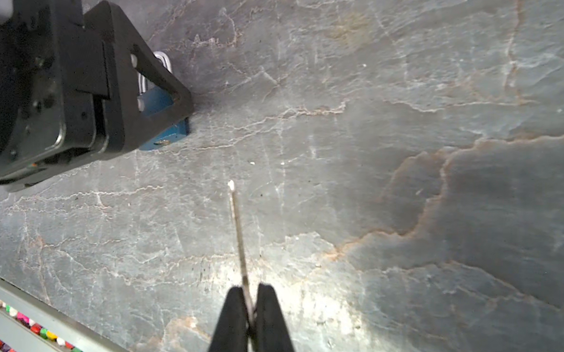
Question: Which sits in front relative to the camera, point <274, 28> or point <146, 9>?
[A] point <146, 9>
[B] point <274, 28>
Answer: B

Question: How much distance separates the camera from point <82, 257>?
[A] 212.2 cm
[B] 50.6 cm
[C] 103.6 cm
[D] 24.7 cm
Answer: D

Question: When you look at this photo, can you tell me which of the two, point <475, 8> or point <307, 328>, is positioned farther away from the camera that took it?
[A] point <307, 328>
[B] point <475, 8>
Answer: A

